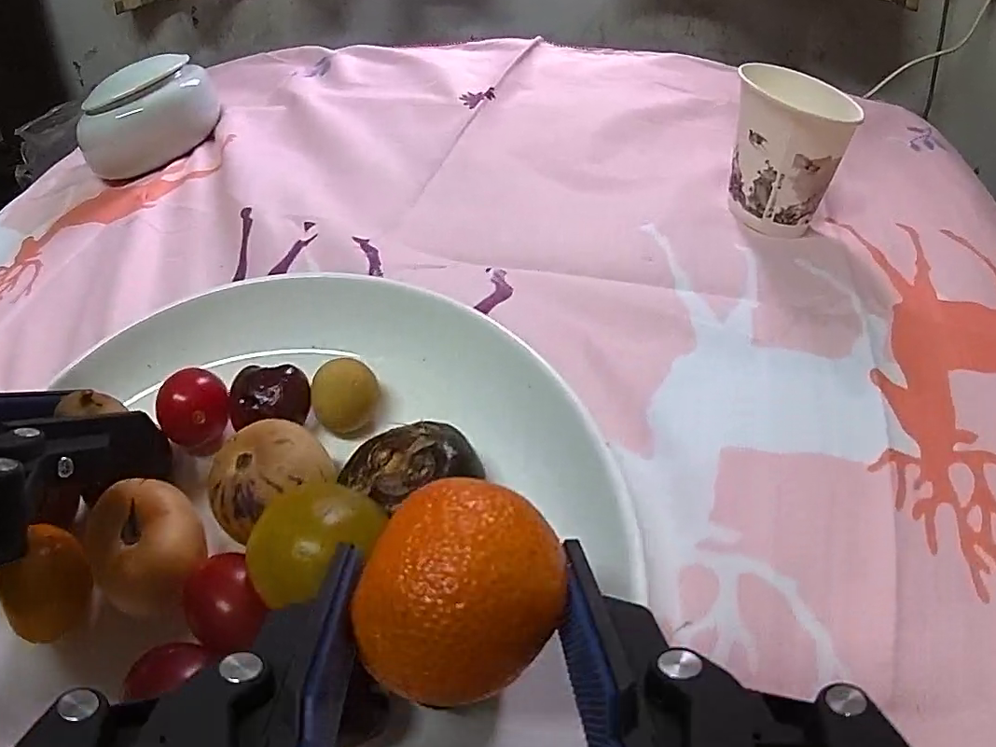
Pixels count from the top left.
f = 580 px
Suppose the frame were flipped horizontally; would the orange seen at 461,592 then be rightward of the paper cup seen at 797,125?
yes
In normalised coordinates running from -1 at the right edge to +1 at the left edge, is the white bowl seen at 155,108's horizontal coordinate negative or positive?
positive
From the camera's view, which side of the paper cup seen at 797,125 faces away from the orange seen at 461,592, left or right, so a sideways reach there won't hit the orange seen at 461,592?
right
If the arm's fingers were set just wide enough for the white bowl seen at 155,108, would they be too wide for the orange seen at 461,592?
yes
